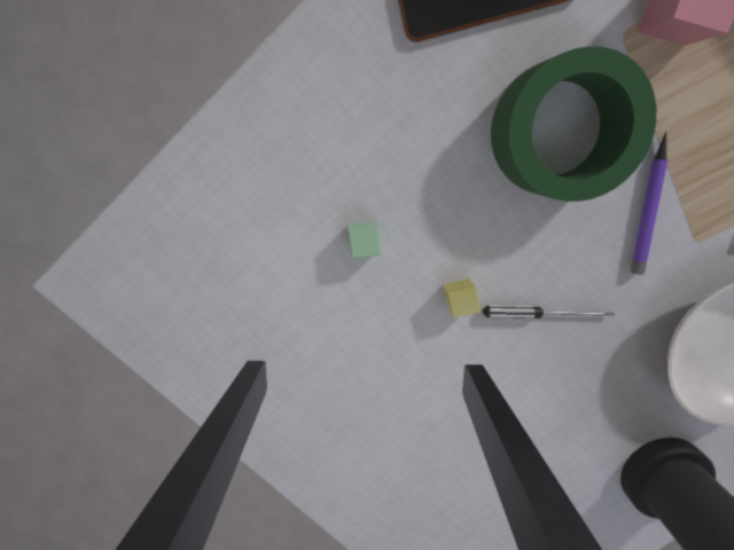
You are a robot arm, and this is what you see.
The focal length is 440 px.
[INFO] the block at x=461, y=298 camera depth: 15.4 inches
[INFO] less depth (the spot at x=86, y=96 vs the cube at x=364, y=240): the cube at x=364, y=240
[INFO] Euclidean distance the block at x=461, y=298 to the cube at x=364, y=240: 4.0 inches
[INFO] Euclidean the screwdriver at x=528, y=312–the marker at x=650, y=209: 5.4 inches
[INFO] the spot at x=43, y=213 camera distance: 40.1 inches
[INFO] the marker at x=650, y=209 camera depth: 15.2 inches
[INFO] the screwdriver at x=528, y=312 depth from viewpoint: 16.1 inches
[INFO] Euclidean distance the spot at x=533, y=417 to the spot at x=29, y=542: 60.8 inches
